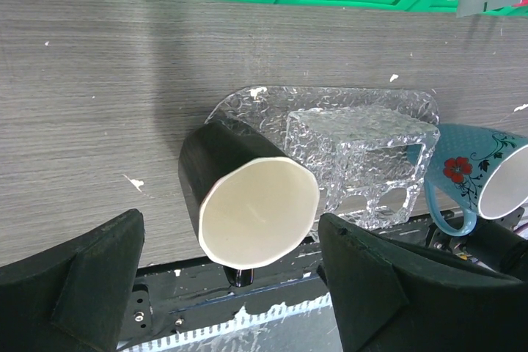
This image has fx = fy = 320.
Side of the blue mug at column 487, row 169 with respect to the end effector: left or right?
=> right
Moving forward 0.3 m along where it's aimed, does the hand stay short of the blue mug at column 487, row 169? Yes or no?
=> No
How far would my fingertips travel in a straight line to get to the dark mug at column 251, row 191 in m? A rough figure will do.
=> 0.07
